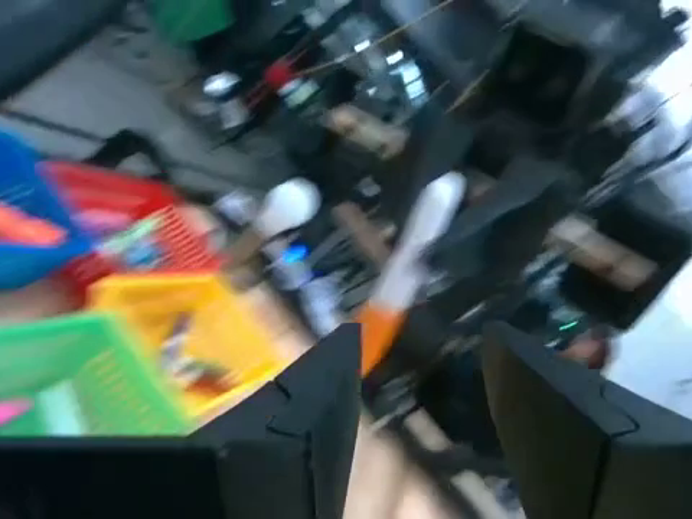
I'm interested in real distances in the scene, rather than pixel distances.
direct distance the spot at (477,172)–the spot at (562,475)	17.3 cm
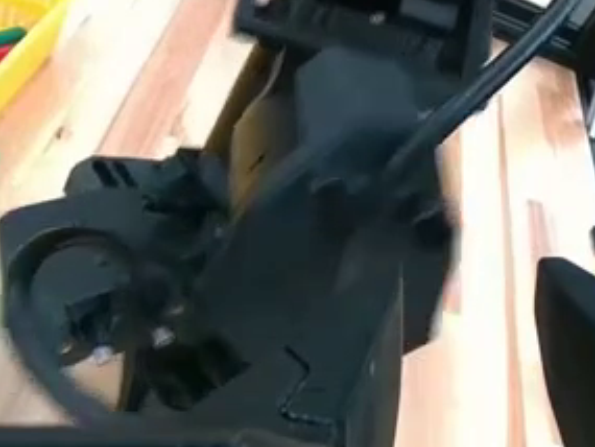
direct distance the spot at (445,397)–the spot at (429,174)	28.3 cm
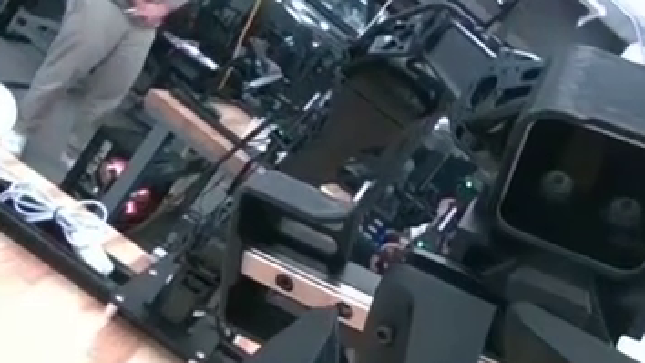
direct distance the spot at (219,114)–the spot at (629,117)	209.4 cm
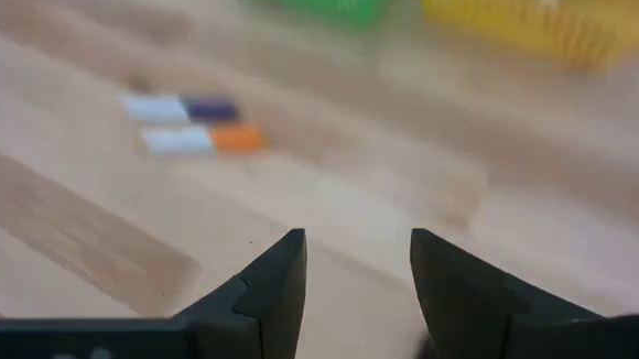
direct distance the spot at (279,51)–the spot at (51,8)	22.5 cm
